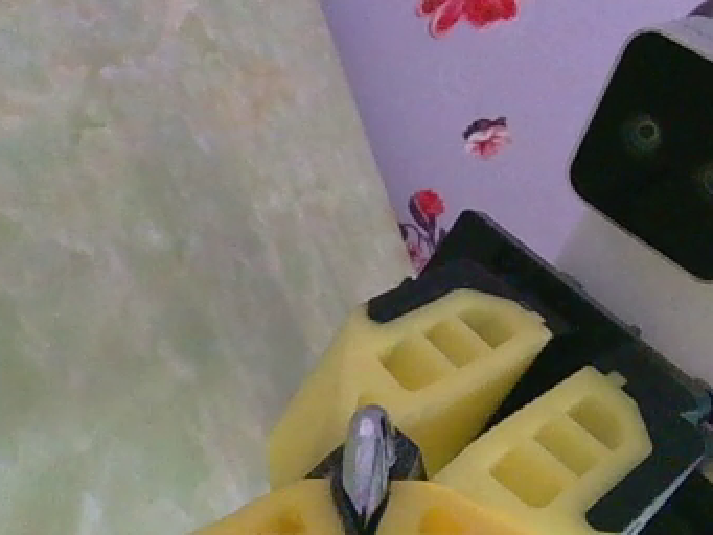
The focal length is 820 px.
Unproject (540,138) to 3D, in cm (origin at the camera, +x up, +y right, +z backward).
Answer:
(11.9, 17.0, -75.5)

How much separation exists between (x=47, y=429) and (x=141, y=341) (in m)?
0.067

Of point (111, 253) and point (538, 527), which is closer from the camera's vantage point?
point (538, 527)

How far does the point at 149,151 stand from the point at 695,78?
0.280 metres

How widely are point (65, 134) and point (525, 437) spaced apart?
0.251 m

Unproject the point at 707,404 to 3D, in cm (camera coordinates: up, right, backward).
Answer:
(-2.8, 7.2, -16.9)

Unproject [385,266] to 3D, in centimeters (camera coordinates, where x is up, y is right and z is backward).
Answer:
(0.1, 2.4, -67.2)

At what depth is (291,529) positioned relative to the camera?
0.081 m

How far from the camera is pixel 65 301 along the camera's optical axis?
29.7cm

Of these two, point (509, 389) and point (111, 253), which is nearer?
point (509, 389)

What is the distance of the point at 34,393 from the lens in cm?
27.0

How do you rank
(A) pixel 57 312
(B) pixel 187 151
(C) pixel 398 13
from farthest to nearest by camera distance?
(C) pixel 398 13 > (B) pixel 187 151 > (A) pixel 57 312

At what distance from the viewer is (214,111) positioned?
1.521 feet

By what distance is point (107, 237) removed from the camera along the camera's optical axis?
33.4 centimetres

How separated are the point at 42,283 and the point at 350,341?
0.589 feet

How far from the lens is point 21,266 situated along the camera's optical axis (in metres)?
0.282

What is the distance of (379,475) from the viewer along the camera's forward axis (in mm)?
88

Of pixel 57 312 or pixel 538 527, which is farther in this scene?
pixel 57 312

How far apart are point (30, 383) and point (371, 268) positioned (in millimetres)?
386

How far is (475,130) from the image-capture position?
77.0 centimetres

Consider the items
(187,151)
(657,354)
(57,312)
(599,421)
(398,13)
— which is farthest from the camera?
(398,13)

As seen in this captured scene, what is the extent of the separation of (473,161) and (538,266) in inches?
23.51

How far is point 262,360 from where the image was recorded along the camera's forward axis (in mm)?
424
